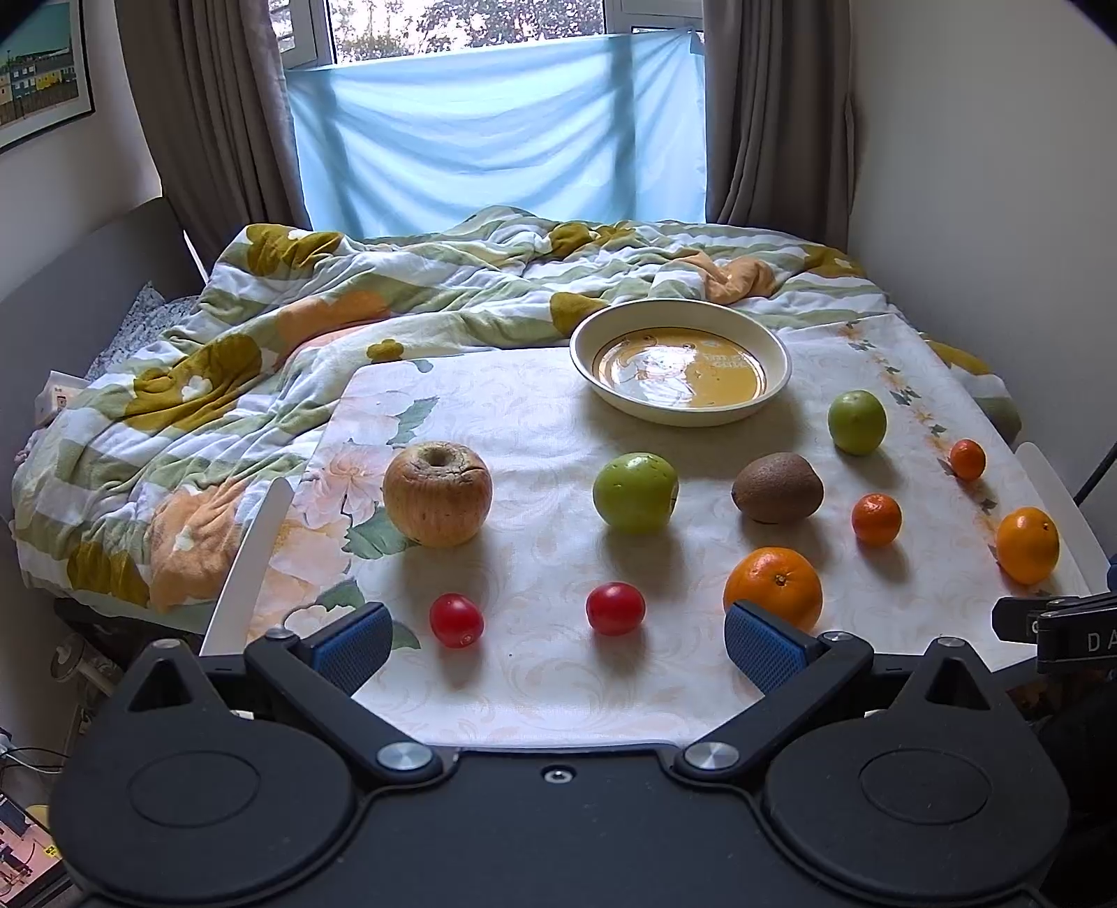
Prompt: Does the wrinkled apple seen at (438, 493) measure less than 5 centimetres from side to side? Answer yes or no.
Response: No

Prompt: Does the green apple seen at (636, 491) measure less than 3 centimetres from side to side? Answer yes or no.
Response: No

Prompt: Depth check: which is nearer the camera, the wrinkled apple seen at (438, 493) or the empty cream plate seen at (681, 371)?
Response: the wrinkled apple

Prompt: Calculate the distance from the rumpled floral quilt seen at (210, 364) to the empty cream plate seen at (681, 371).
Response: I'd say 92 centimetres.

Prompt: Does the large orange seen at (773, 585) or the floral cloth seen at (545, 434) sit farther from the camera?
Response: I think the floral cloth.

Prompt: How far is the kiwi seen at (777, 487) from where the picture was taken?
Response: I'd say 32 centimetres.

